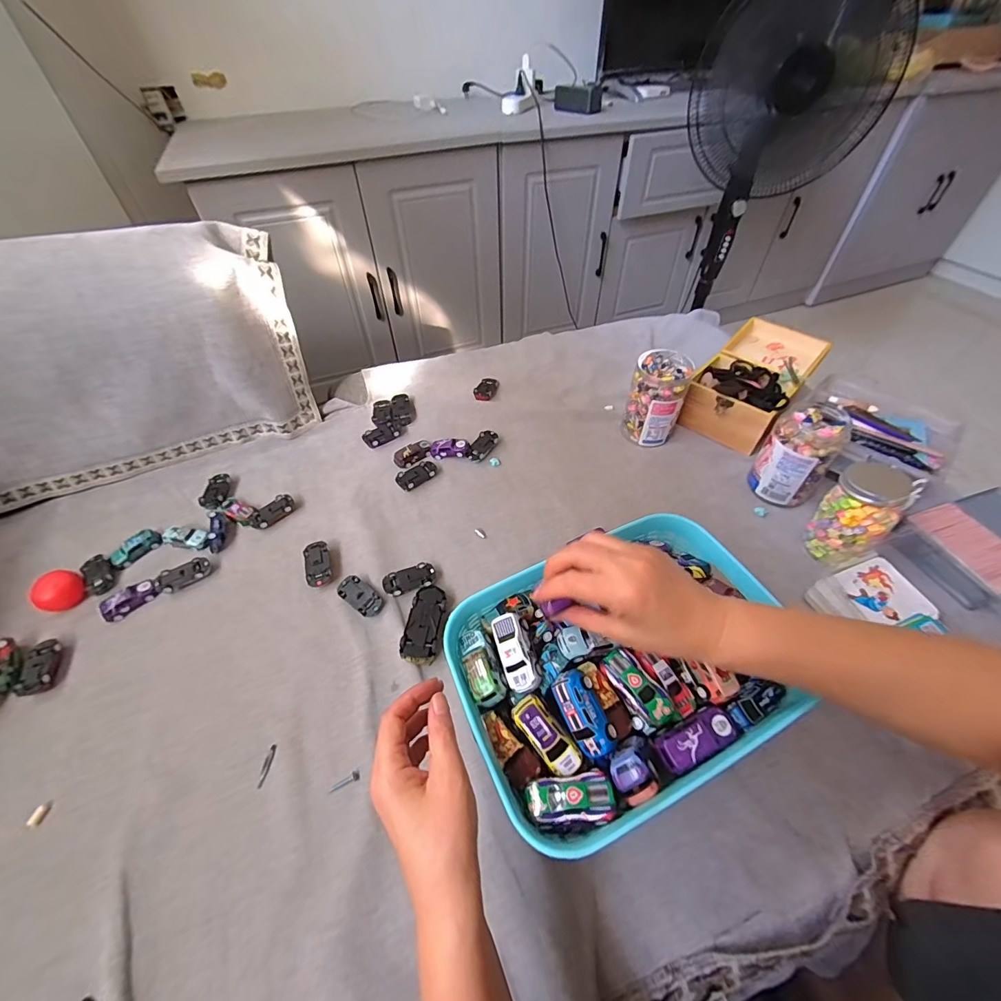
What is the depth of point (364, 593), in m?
0.529
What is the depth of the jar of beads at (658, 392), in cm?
68.5
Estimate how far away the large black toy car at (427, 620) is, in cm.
50.8
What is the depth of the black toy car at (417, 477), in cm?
66.4
